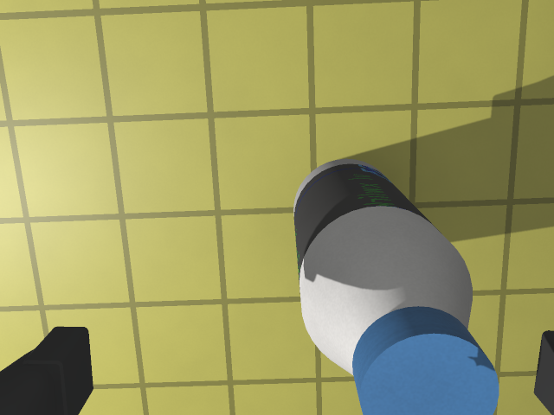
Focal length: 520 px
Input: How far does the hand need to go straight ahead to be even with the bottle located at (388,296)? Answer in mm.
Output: About 10 millimeters, forward only.
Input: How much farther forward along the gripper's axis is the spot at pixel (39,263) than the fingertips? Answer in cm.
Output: Estimated 14.9 centimeters.
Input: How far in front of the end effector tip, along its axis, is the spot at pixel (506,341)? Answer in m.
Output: Approx. 0.146 meters.
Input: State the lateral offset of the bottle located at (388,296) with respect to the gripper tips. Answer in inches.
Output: Around 0.7 inches right.
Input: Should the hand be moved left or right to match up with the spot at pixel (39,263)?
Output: I'd say left.
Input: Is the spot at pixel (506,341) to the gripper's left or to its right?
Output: Right, I think.
